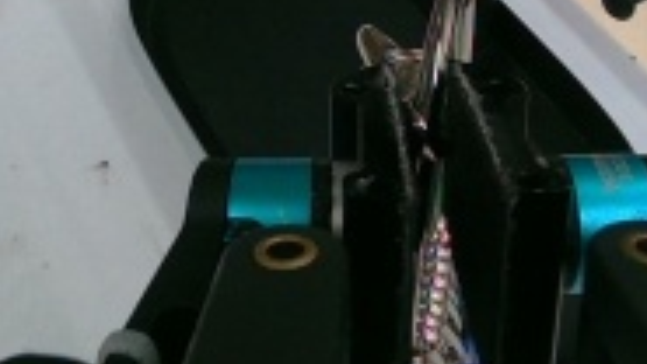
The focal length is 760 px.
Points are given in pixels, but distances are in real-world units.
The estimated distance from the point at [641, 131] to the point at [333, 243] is 32 cm.
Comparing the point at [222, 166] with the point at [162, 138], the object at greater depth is the point at [162, 138].
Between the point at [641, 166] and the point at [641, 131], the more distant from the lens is the point at [641, 131].
